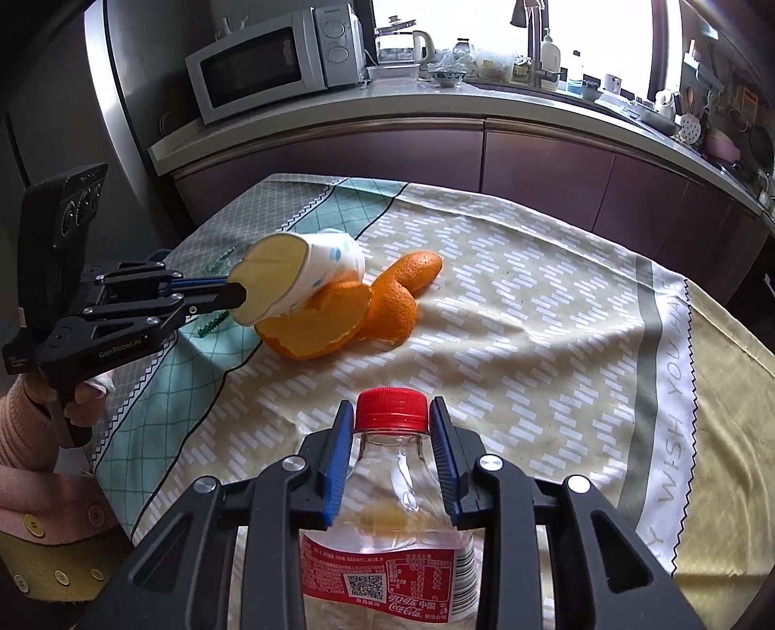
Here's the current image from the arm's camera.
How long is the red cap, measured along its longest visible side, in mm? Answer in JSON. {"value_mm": 28}
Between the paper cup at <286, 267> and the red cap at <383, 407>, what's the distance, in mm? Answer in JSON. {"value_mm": 97}
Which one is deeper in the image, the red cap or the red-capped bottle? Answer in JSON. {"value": "red cap"}
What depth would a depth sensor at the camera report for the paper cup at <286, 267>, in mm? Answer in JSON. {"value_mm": 157}
